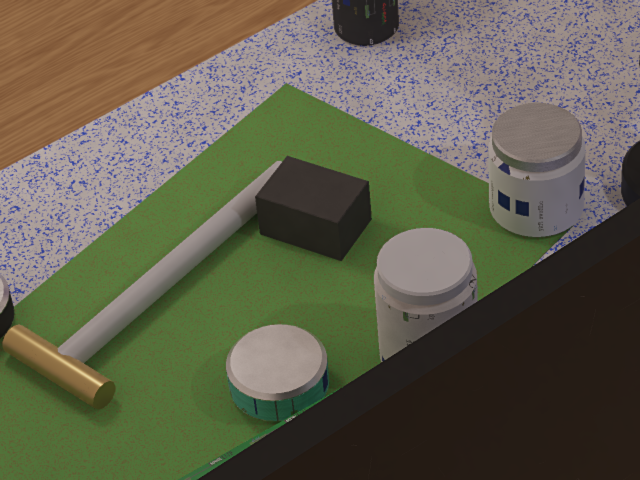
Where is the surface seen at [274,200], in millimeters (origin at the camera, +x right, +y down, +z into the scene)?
(-41, -35, 1814)

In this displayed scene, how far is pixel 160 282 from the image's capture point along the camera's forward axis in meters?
1.791

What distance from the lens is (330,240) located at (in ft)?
5.935

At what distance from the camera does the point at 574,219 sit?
1.822 m

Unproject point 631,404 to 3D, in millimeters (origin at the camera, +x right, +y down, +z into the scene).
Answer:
(175, 92, 1142)

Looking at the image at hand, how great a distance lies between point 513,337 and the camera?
1024 millimetres

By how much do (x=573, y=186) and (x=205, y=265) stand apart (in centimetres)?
33.6

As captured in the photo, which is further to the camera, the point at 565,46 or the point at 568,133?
the point at 565,46

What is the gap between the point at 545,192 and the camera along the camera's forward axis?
5.840ft

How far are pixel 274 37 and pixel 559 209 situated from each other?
405 millimetres

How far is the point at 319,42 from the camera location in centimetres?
204.5

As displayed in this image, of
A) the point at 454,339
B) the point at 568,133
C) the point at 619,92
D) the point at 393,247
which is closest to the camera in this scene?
the point at 454,339

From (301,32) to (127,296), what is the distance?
41.2 cm

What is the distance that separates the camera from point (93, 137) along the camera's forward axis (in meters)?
1.968

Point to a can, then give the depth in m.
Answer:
(277,372), 1.687 m

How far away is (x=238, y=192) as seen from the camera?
6.222 feet

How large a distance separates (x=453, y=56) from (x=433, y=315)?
0.450 meters
